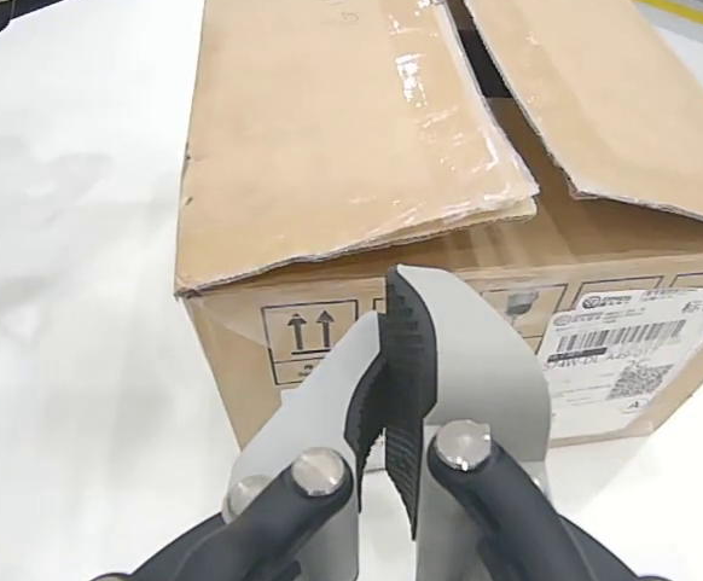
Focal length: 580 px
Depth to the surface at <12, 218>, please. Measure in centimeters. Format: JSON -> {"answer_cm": 44.3}
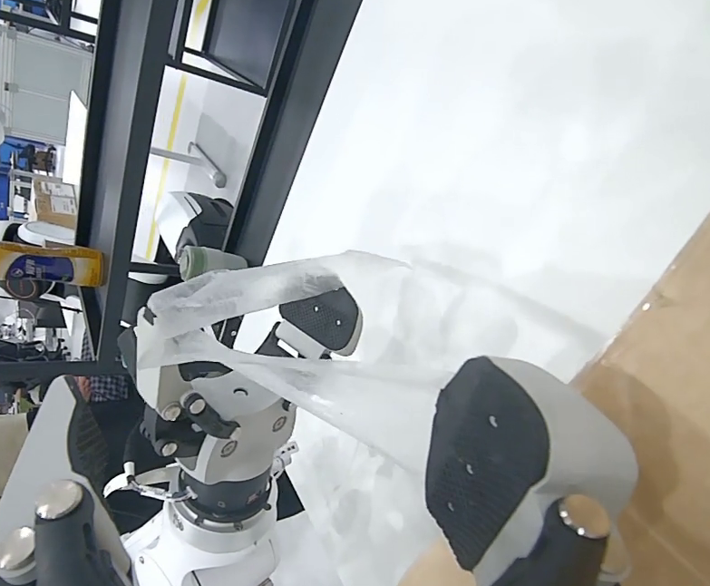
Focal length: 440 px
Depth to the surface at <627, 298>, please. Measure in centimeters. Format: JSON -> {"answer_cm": 25.0}
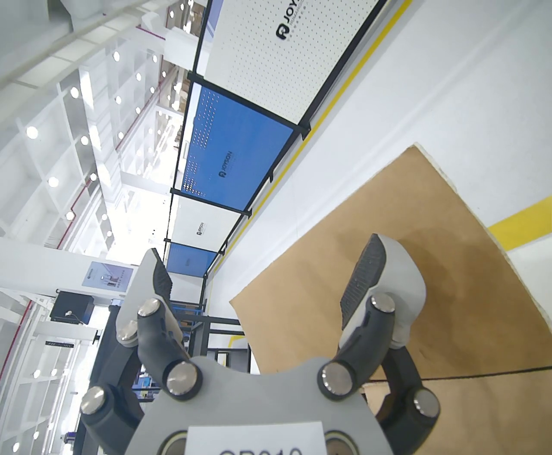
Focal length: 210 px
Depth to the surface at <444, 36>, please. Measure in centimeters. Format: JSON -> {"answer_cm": 92.6}
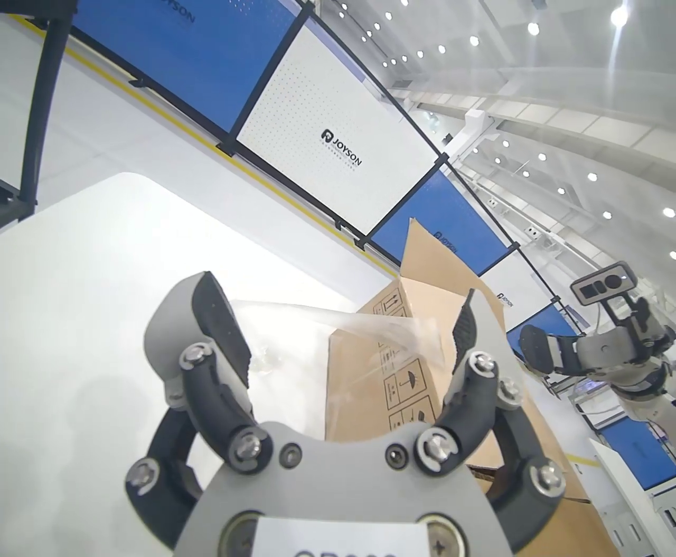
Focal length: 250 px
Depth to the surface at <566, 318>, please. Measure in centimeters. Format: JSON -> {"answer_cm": 372.6}
